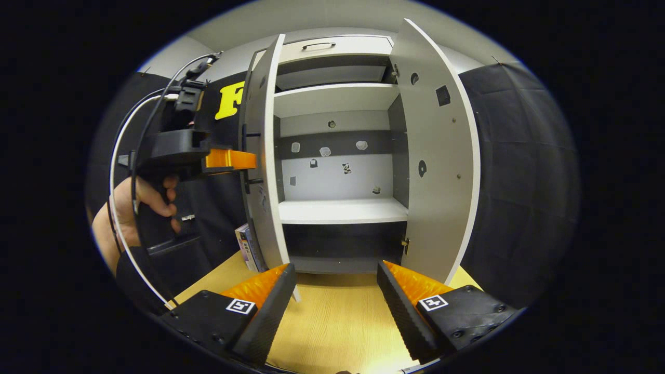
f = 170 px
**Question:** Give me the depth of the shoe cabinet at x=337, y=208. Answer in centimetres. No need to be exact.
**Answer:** 57 cm

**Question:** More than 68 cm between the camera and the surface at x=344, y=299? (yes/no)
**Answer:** no

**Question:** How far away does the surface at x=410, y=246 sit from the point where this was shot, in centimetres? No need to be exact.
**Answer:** 40 cm

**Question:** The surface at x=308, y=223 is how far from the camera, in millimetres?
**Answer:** 466 mm

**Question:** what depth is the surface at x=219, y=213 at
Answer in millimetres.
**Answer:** 807 mm

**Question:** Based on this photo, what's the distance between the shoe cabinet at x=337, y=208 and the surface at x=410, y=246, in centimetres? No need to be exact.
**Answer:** 28 cm

